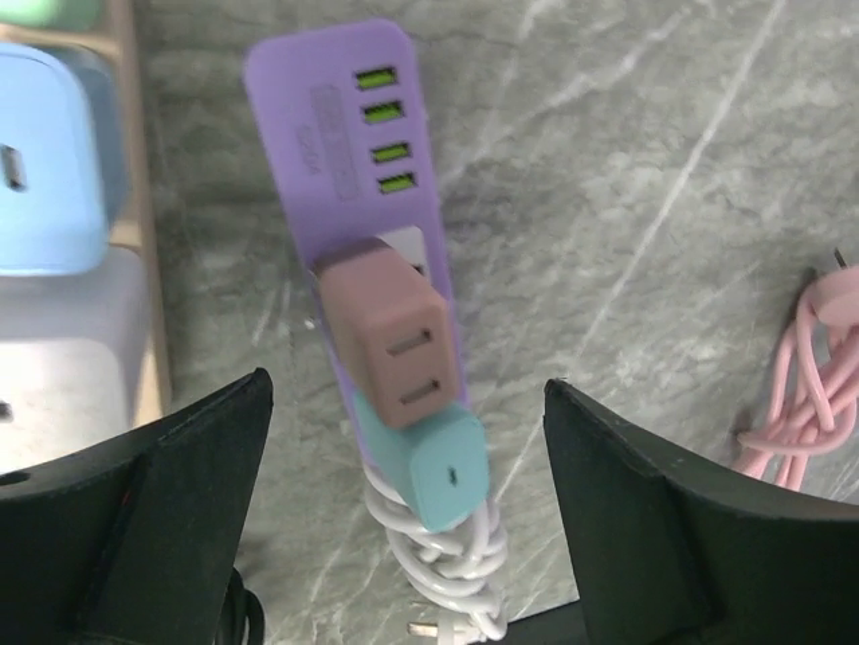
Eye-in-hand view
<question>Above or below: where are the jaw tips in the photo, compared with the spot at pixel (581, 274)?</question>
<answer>below</answer>
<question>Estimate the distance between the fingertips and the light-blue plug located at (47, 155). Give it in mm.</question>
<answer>97 millimeters</answer>
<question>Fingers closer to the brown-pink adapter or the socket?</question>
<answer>the brown-pink adapter</answer>
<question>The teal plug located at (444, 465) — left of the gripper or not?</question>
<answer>no</answer>
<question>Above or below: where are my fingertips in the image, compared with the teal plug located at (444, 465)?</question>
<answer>above</answer>
